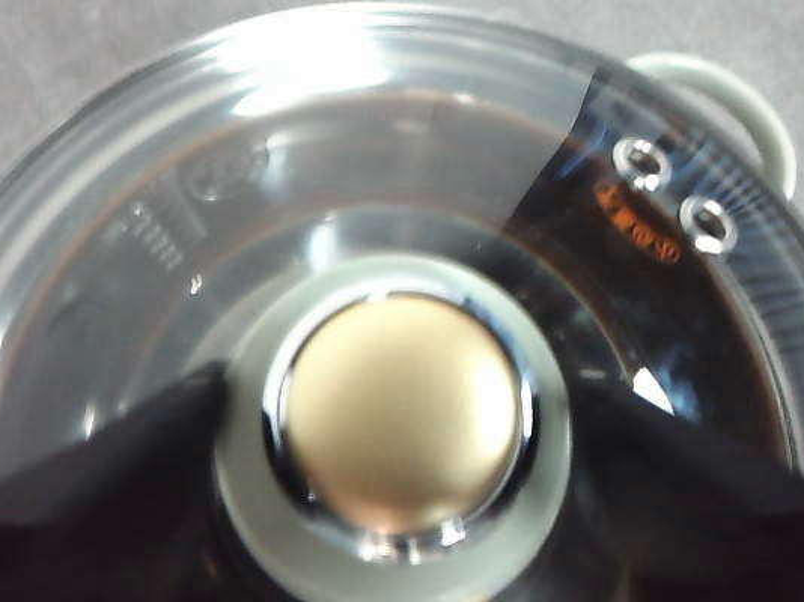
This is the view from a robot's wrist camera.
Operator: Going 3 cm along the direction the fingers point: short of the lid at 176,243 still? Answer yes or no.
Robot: Yes.
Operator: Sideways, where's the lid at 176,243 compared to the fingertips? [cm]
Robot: Just about 6.1 cm left.
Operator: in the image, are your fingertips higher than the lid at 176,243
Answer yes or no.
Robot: No.
